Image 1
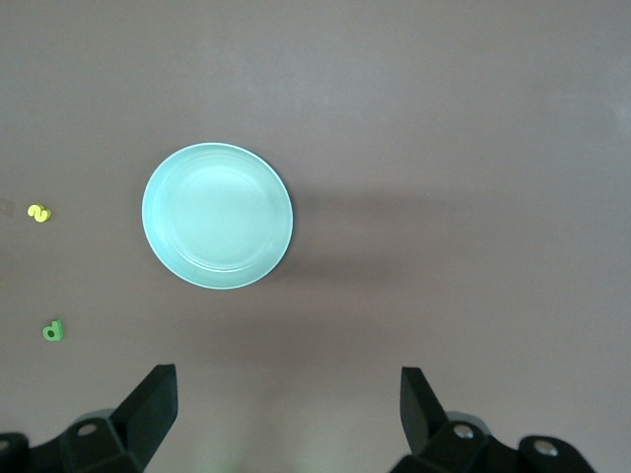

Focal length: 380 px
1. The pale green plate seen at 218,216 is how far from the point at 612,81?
About 551 millimetres.
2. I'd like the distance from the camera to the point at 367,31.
About 475 millimetres.
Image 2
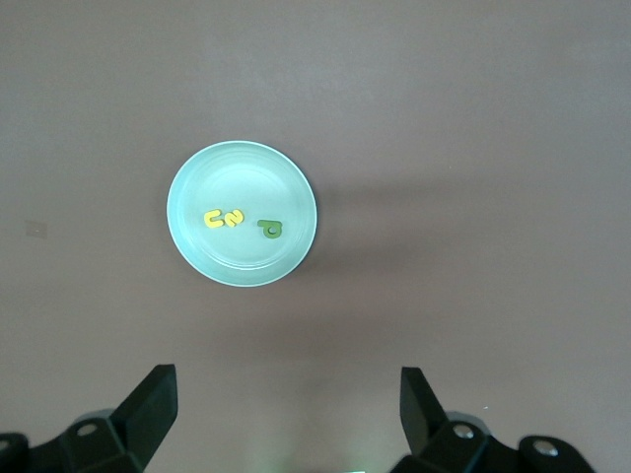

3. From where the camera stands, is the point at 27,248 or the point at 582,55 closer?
The point at 582,55.
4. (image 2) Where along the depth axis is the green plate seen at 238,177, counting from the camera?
About 514 millimetres.
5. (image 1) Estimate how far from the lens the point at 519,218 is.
About 537 millimetres.
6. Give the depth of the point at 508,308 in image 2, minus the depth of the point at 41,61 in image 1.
85 millimetres.
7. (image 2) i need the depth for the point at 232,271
About 540 millimetres.
